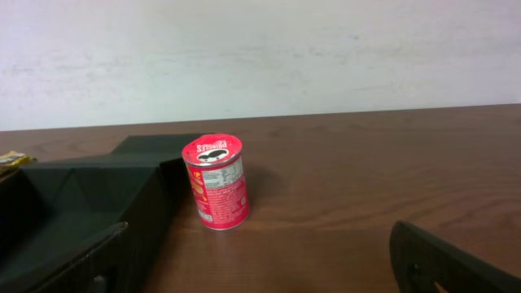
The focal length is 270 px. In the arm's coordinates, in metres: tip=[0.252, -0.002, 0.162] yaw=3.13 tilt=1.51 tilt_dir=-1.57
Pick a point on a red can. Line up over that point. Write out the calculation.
Red can: at (212, 153)
Where the gripper would land: below the picture
Gap right in the picture ≈ -0.061 m
Gap up in the picture ≈ 0.194 m
Picture right, in the arm's axes = (cos(yaw), sin(yaw)) = (cos(3.13), sin(3.13)) = (-1.000, 0.012)
Picture up, in the arm's axes = (-sin(yaw), cos(yaw)) = (-0.012, -1.000)
Move = gap right × picture right + gap up × picture up = -0.061 × (-1.000, 0.012) + 0.194 × (-0.012, -1.000) = (0.059, -0.195) m
Goal = tip + move = (0.252, -0.002) + (0.059, -0.195) = (0.311, -0.197) m
Length of the move = √(0.059² + (-0.195)²) = 0.204 m
Lined up to begin with (within 0.02 m)? 0.204 ≥ 0.02, so no
